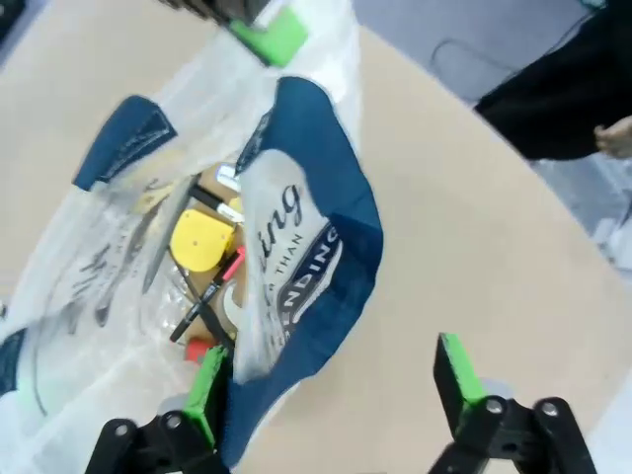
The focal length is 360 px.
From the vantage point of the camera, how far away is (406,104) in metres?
0.409

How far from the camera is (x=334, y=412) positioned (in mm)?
422

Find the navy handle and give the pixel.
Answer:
[357,252]

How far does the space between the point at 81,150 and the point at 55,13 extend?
26.9cm

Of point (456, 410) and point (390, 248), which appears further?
point (390, 248)

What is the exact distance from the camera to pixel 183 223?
0.349 m

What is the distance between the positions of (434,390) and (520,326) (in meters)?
0.151

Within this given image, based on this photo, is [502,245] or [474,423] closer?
[474,423]

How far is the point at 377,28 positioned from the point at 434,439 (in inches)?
58.91

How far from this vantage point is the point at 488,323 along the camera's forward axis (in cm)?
43.2

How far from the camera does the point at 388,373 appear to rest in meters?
0.425

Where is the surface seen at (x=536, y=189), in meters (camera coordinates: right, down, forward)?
(0.303, -0.076, 0.426)

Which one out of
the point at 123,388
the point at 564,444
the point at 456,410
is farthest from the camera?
the point at 123,388

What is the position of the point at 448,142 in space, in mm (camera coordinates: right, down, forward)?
(165, -127, 415)

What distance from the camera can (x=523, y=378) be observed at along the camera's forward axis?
0.442 metres

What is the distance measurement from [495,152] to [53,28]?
68.0cm

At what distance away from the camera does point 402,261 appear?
41.9 cm

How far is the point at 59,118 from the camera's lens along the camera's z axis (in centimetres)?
38.2
